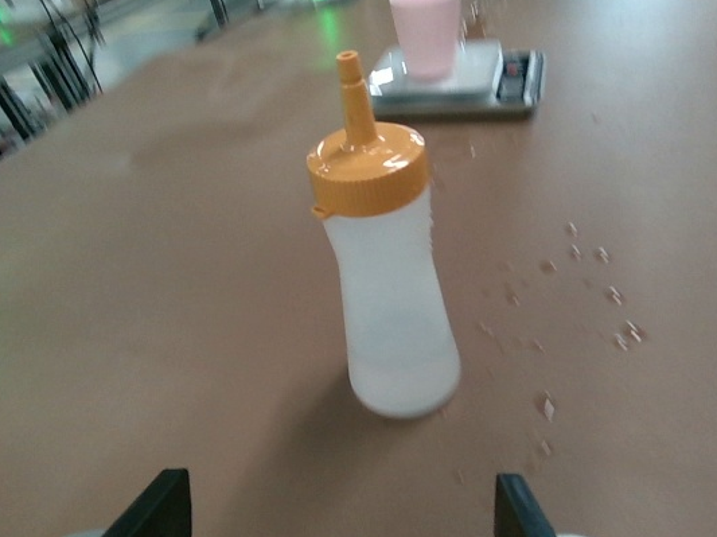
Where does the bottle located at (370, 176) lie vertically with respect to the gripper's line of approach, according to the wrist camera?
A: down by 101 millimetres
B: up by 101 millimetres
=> B: up by 101 millimetres
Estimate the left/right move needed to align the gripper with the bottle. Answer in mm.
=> Right by 7 millimetres
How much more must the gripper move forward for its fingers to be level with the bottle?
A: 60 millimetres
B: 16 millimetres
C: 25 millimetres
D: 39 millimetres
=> A: 60 millimetres
